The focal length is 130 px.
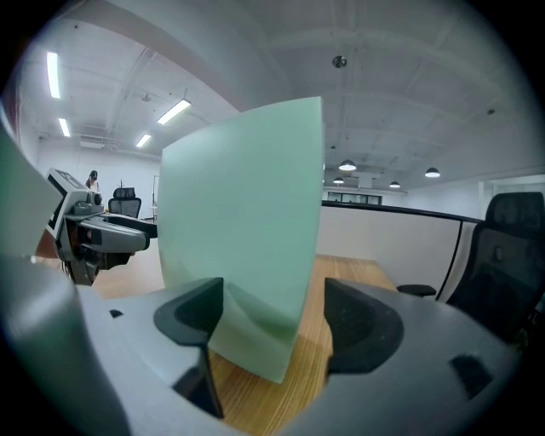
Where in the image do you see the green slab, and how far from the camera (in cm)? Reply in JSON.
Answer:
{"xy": [243, 230], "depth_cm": 8.7}

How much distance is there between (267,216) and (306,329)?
0.855 ft

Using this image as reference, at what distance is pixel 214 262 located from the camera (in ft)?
0.33

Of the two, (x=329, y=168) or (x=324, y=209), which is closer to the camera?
(x=324, y=209)

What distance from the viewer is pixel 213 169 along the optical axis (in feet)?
0.32

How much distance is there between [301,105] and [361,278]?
509mm

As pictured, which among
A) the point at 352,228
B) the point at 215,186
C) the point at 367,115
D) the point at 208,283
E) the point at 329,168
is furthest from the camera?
the point at 329,168

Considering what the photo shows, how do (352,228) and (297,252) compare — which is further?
(352,228)

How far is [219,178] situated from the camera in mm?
95

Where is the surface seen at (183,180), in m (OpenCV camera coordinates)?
(-0.089, -0.035, 0.111)

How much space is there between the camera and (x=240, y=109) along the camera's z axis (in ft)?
4.38

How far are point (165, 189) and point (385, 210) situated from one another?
720 millimetres

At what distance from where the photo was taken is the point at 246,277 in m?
0.09

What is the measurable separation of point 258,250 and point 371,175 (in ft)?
20.93

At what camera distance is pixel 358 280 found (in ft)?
1.17

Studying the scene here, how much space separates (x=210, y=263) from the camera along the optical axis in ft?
0.33

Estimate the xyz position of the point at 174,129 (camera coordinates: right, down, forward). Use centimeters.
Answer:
(-305.8, -266.0, 297.8)

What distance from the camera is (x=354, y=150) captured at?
3857 millimetres
